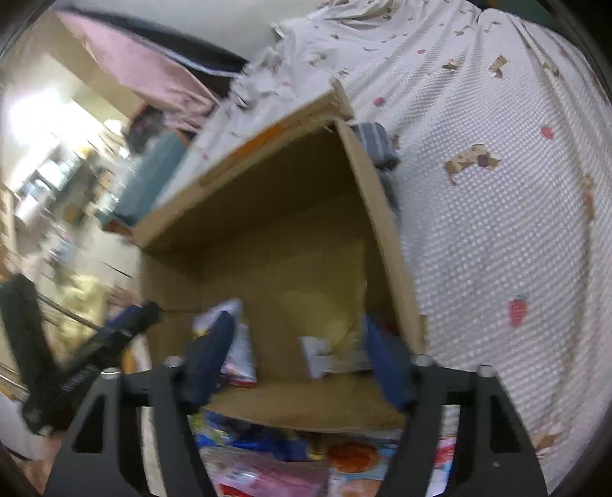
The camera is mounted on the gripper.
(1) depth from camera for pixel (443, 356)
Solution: About 15.3 centimetres
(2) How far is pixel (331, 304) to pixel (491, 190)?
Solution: About 20.2 centimetres
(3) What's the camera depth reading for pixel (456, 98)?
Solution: About 22.8 centimetres
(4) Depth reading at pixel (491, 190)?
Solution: About 16.9 centimetres
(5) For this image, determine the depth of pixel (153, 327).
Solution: About 24.6 centimetres
